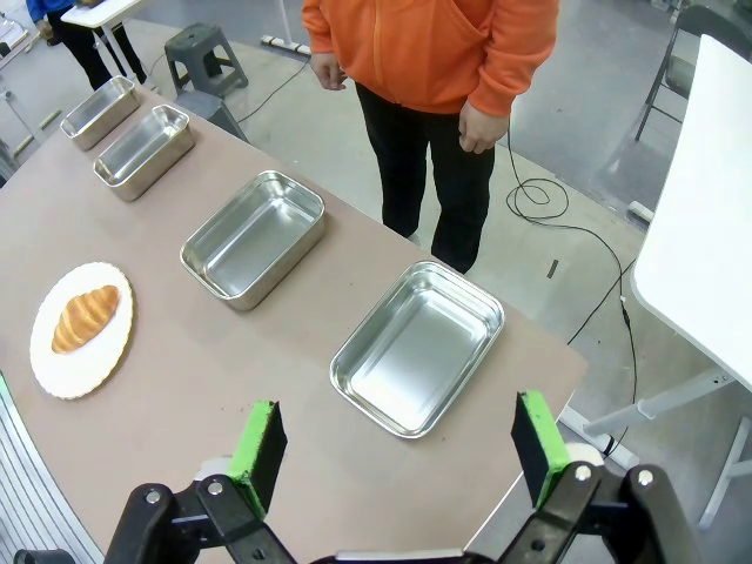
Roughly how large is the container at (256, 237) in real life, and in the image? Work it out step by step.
Real size ≈ 19.3 cm
Edge pixels: (206, 287), (306, 188)
Apparent size = √((306 - 206)² + (287 - 188)²) = 141 px
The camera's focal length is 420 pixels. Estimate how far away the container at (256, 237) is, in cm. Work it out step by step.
Distance = focal length · real size / apparent size = 420 · 19.3 / 141 = 57.5 cm
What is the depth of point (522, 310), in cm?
146.4
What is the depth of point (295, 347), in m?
0.512
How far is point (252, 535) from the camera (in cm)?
8.2
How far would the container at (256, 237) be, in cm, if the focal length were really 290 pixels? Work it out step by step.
Distance = focal length · real size / apparent size = 290 · 19.3 / 141 = 39.7 cm
